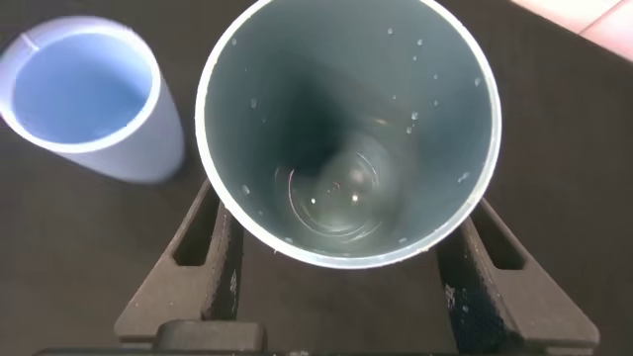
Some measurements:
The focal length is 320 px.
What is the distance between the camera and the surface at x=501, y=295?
0.078 m
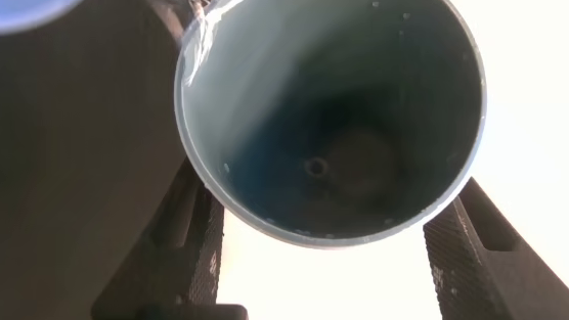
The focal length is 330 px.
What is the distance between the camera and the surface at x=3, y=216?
0.204 m
